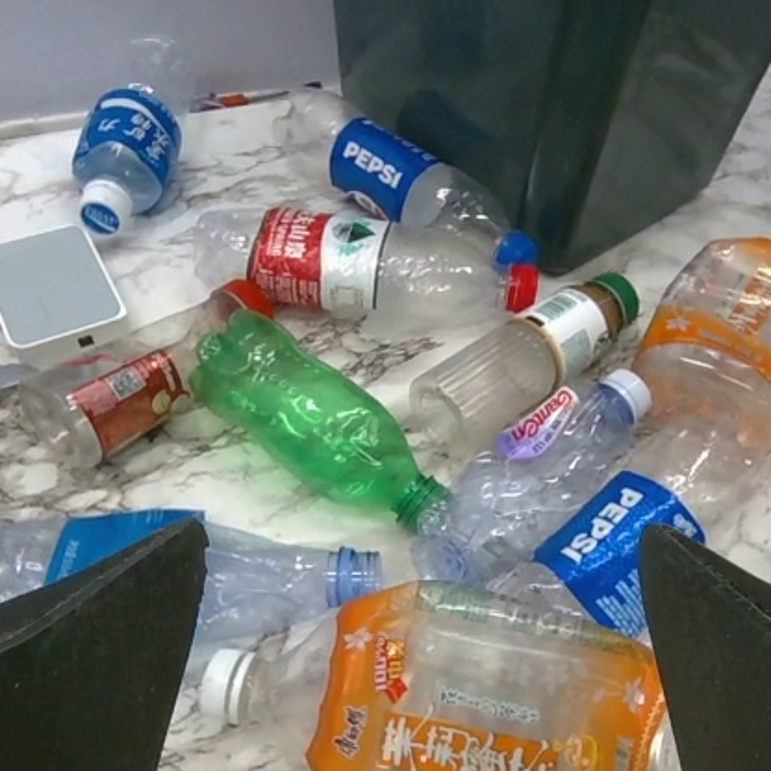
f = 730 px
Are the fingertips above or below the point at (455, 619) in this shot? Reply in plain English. The fingertips appear above the point at (455, 619) in the shot.
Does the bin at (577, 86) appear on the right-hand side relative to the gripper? Yep.
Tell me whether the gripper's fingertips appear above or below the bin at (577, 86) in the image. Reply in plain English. In the image, the gripper's fingertips are below the bin at (577, 86).
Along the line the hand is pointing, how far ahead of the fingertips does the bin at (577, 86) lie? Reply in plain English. Estimated 344 millimetres.
